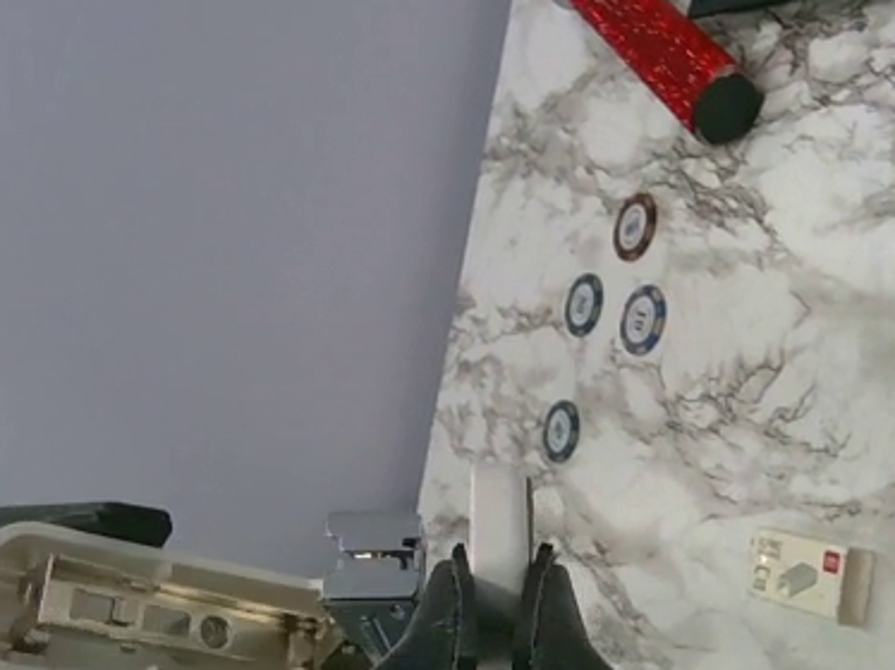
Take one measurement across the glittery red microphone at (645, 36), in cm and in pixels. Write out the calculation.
Real size ≈ 3.6 cm
Endpoints: (624, 58), (673, 9)
Apparent size = √((673 - 624)² + (58 - 9)²) = 69 px
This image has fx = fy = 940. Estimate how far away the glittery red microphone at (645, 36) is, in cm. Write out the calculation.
Distance from the camera = focal length · real size / apparent size = 940 · 3.6 / 69 = 49.0 cm
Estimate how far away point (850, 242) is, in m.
0.405
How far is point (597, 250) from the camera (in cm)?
58.8
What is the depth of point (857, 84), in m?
0.411
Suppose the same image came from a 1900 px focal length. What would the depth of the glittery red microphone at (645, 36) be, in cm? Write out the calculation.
Distance from the camera = focal length · real size / apparent size = 1900 · 3.6 / 69 = 99.1 cm
